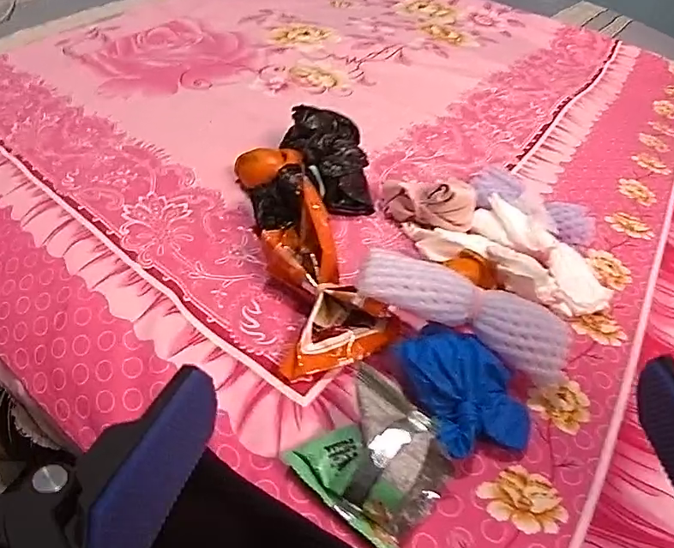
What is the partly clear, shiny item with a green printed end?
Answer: A plastic wrapper
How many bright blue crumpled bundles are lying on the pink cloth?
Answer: There is one bright blue crumpled bundle.
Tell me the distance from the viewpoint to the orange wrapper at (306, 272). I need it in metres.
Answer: 0.354 metres
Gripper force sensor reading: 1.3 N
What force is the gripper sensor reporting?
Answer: The gripper force sensor reports 1.3 N.
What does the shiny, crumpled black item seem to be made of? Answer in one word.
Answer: Plastic
